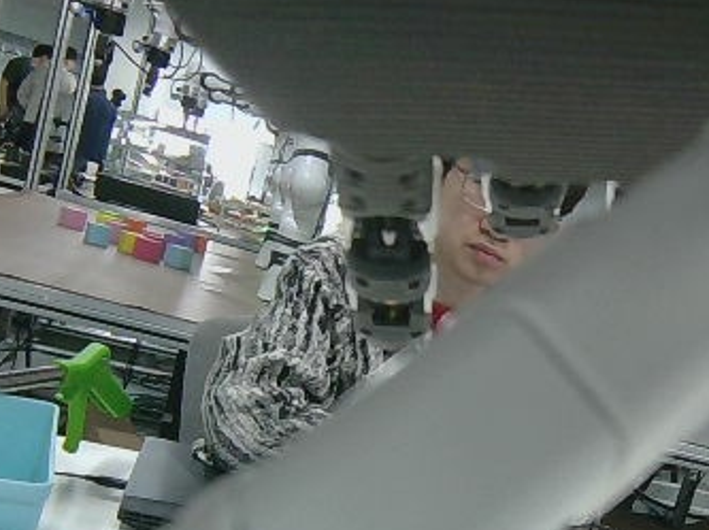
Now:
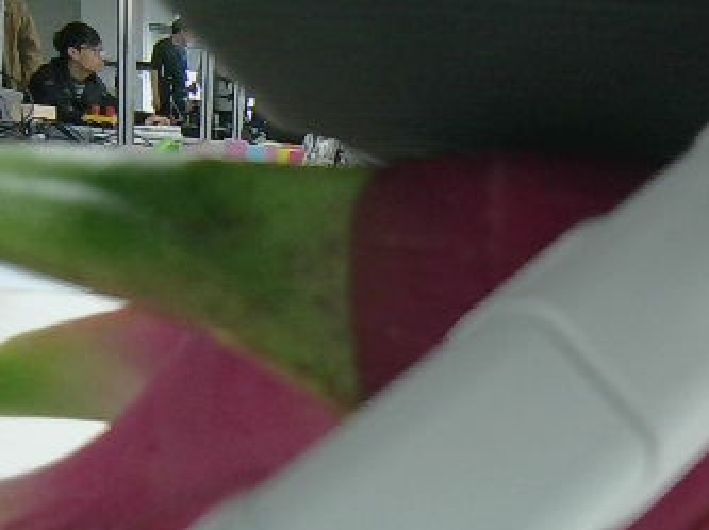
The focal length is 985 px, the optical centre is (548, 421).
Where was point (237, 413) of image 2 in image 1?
out of view
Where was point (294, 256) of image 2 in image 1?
out of view
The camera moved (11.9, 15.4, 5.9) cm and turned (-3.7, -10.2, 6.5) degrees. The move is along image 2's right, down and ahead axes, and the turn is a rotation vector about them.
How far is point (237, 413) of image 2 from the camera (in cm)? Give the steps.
Same point in image 1: out of view, so can't triangulate
Depth ≈ 8.8 cm
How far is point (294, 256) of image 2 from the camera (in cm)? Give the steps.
Same point in image 1: out of view, so can't triangulate
Depth ≈ 8.4 cm
